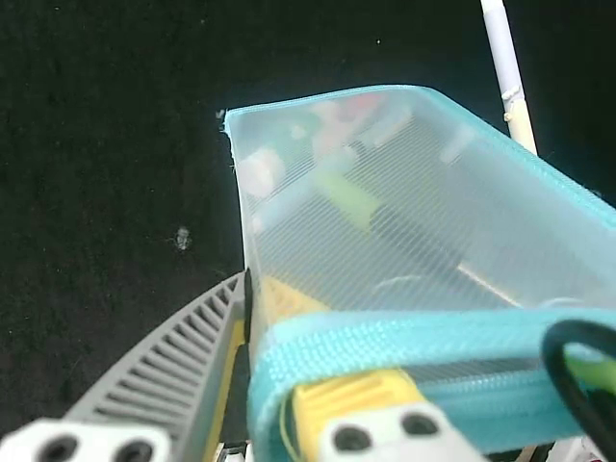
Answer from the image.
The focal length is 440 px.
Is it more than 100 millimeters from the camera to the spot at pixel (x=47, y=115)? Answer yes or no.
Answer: yes
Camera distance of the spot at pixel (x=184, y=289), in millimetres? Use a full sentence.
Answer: The spot at pixel (x=184, y=289) is at a depth of 291 millimeters.
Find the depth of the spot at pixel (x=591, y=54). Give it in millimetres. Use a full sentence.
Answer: The distance between the lens and the spot at pixel (x=591, y=54) is 282 millimeters.
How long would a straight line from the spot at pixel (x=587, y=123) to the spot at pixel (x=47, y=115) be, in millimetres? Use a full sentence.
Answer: A straight line from the spot at pixel (x=587, y=123) to the spot at pixel (x=47, y=115) would be 349 millimeters long.
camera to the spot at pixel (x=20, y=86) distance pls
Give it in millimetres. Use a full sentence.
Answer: The distance between the lens and the spot at pixel (x=20, y=86) is 281 millimeters.
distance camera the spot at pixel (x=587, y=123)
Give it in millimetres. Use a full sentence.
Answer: The camera depth at the spot at pixel (x=587, y=123) is 285 millimeters.
